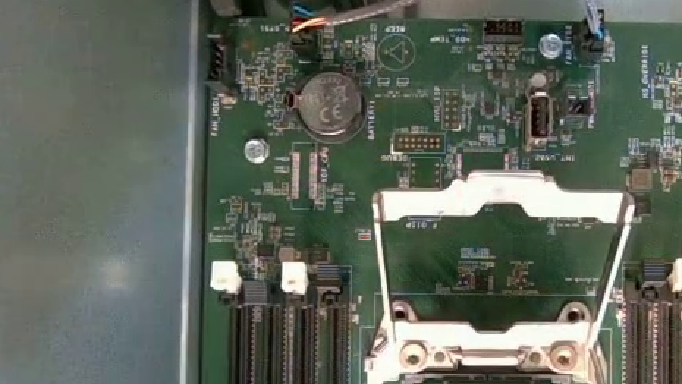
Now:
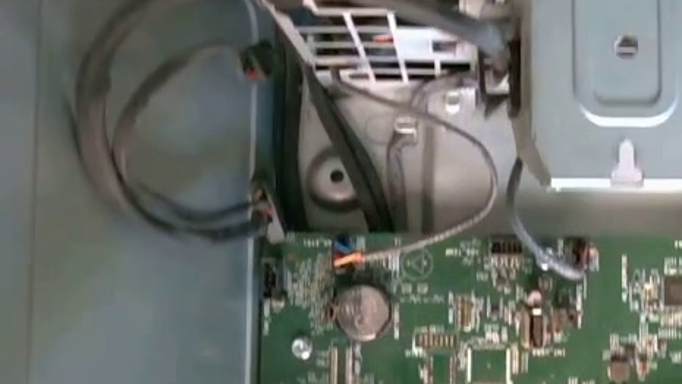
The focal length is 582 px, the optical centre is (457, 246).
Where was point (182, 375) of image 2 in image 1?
[82, 101]
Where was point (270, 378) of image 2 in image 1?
[218, 190]
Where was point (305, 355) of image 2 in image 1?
[261, 159]
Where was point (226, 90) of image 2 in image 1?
out of view
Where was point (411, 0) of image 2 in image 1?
out of view
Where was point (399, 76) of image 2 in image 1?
out of view
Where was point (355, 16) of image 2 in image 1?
out of view
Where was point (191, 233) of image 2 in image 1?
out of view
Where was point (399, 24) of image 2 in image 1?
out of view
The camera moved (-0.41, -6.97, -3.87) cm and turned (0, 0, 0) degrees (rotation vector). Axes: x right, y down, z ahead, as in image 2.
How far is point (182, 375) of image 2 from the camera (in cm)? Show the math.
In image 1: (82, 101)
Lens distortion: small
Without the rotation = (82, 101) rotated by (0, 0, 0) degrees = (82, 101)
Shift in y = 101 − 375 = -274 px
Pixels from centre = 101 − 246 = -145 px
Depth = (focal length × move down − pixels from centre × move ahead) / shift = (582 × (-6.97) − (-145) × (-3.87)) / (-274) = (-4056.54 − 561.15) / (-274) = -4617.69 / (-274) = 16.9 cm
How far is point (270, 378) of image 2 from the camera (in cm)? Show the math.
In image 1: (218, 190)
Lens distortion: small
Without the rotation = (218, 190) rotated by (0, 0, 0) degrees = (218, 190)
Shift in y = 190 − 378 = -188 px
Pixels from centre = 190 − 246 = -56 px
Depth = (focal length × move down − pixels from centre × move ahead) / shift = (582 × (-6.97) − (-56) × (-3.87)) / (-188) = (-4056.54 − 216.72) / (-188) = -4273.26 / (-188) = 22.7 cm
